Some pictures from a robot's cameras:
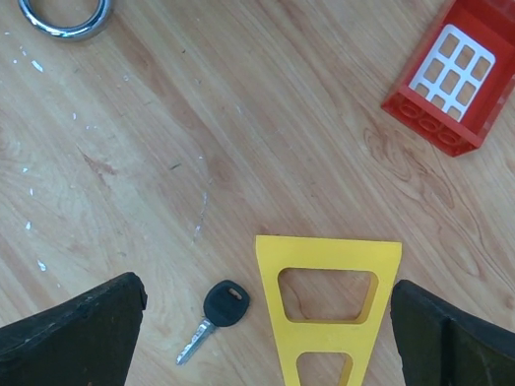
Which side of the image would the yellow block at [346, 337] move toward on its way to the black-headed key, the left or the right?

Left

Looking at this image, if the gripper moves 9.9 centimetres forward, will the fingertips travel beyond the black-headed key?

Yep

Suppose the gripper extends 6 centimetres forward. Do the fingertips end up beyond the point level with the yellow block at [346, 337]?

Yep

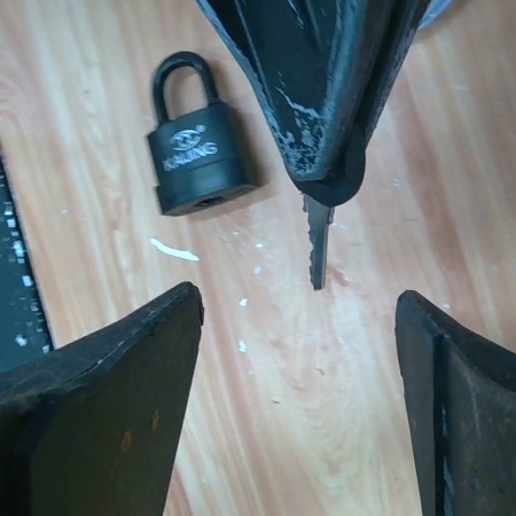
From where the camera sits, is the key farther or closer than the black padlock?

Closer

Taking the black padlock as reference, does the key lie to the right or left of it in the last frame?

Right

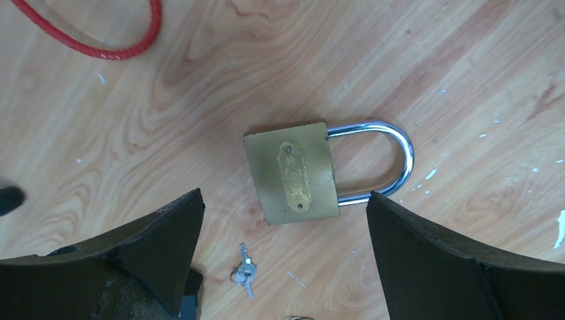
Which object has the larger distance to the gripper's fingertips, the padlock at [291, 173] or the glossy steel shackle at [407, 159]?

The glossy steel shackle

